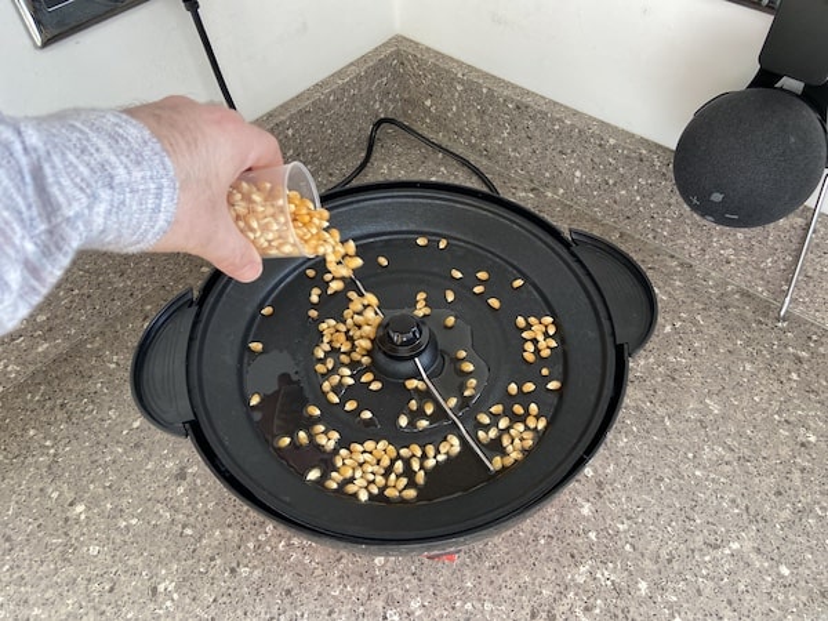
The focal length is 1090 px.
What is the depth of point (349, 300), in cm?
80.6
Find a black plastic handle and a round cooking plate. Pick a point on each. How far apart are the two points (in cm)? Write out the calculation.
Black plastic handle: at (166, 366), depth ≈ 72.7 cm
Round cooking plate: at (398, 287), depth ≈ 81.0 cm
Difference across the image ≈ 16.3 cm
Depth difference = 81.0 − 72.7 = 8.3 cm
Total distance = √(difference across the image² + depth difference²) = √(16.3² + 8.3²) = 18.3 cm
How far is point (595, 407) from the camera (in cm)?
71.1
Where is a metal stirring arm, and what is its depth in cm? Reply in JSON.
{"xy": [439, 396], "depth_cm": 74.6}
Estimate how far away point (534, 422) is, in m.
0.72
